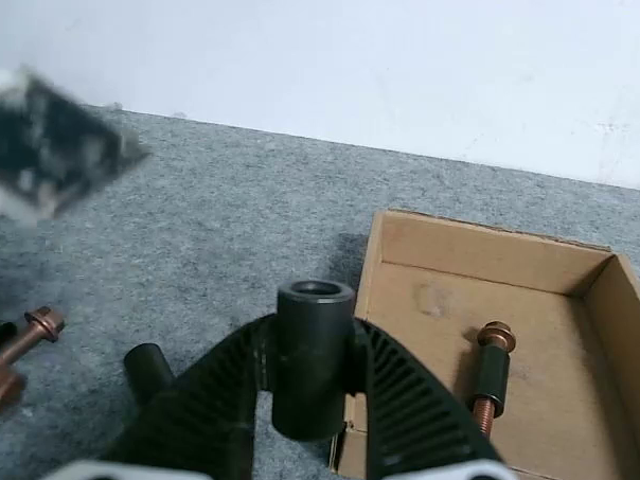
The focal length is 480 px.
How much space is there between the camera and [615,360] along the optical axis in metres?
0.261

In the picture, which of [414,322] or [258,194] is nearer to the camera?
[414,322]

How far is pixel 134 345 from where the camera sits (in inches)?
9.88

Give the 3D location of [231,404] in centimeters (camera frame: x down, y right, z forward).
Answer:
(3.1, -1.7, 9.1)

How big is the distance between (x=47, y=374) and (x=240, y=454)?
0.194 meters

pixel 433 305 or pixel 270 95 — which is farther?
pixel 270 95

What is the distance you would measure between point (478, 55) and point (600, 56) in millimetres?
99

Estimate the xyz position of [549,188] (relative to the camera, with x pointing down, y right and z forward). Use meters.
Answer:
(-0.047, 0.210, 0.430)

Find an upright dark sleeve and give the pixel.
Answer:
(316, 391)

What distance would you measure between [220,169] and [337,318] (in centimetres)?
31.3

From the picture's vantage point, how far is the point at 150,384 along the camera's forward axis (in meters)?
0.219

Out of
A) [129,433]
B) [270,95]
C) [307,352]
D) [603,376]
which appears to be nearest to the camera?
[129,433]

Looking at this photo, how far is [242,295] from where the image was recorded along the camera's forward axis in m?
0.287

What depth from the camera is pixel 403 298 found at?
0.968ft

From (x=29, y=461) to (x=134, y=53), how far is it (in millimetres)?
358

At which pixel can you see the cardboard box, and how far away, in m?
(483, 252), 0.302 m

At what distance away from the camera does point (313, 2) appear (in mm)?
394

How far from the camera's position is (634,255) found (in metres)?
0.356

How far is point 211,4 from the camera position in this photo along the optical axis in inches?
16.01
